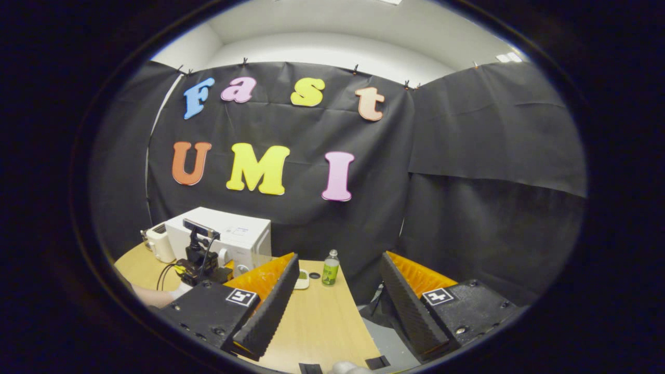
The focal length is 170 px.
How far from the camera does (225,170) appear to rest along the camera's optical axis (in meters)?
0.806

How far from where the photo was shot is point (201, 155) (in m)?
0.744

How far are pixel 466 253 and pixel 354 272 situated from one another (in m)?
0.739

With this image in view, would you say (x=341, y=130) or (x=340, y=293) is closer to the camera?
(x=340, y=293)

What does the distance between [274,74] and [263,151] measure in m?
0.604

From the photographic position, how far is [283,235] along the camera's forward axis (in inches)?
35.60

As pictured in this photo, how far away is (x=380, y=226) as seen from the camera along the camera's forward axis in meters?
0.988

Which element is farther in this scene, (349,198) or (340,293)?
(349,198)

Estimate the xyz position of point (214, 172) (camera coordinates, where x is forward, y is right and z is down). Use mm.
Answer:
(777, -695, -122)

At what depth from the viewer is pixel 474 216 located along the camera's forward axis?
0.547m

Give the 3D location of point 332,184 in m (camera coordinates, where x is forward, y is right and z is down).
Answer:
(0.922, -0.011, -0.042)

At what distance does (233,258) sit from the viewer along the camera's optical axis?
44.0cm

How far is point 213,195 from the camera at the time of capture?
791 mm

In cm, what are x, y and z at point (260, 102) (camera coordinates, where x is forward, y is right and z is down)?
(79.8, -44.6, -60.5)

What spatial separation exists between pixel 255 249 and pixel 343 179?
0.611 metres

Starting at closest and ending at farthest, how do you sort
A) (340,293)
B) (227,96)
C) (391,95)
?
(340,293) < (227,96) < (391,95)

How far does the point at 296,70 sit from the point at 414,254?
1510 millimetres

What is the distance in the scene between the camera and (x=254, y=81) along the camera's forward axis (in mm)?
753

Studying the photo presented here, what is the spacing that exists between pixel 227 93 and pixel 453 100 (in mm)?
1351

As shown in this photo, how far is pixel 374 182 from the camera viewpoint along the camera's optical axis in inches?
38.01

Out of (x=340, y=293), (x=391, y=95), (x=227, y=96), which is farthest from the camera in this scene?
(x=391, y=95)

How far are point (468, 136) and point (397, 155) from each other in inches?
18.63
